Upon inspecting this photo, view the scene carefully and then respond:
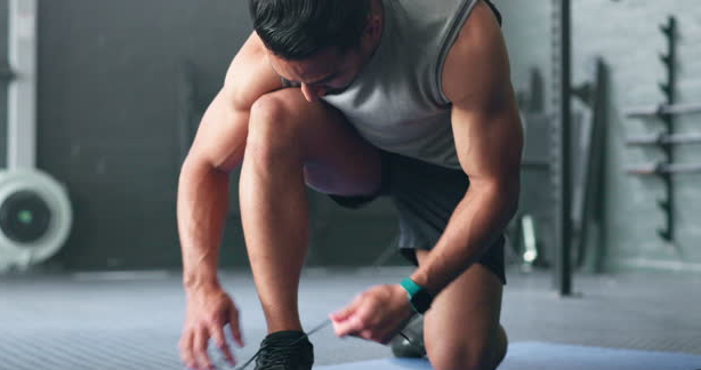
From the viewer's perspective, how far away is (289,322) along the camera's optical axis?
1720mm

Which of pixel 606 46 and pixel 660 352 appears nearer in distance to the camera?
pixel 660 352

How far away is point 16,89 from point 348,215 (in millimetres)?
1952

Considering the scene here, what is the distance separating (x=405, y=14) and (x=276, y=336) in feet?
1.78

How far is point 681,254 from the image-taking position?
532 centimetres

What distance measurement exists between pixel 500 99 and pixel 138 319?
6.93 feet

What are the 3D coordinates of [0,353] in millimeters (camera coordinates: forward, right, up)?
(2561, -823, -396)

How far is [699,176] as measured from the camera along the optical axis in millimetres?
5173

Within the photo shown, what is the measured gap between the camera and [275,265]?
173 cm

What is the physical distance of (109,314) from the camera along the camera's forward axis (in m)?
3.57

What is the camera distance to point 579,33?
238 inches

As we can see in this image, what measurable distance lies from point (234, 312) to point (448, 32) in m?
0.53

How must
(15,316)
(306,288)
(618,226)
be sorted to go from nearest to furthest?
(15,316) < (306,288) < (618,226)

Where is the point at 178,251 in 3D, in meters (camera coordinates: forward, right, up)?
(6.05, -0.96, -0.37)

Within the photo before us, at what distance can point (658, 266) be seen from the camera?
5.47 m

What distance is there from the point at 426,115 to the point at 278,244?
32 cm

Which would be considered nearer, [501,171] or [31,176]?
[501,171]

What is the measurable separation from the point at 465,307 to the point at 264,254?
0.49 m

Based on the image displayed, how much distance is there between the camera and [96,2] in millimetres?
5909

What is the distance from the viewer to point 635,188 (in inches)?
221

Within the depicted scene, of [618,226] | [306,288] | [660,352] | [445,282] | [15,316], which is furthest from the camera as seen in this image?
[618,226]

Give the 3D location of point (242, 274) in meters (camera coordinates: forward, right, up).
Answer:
(5.63, -0.56, -0.47)

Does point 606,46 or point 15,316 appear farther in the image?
point 606,46
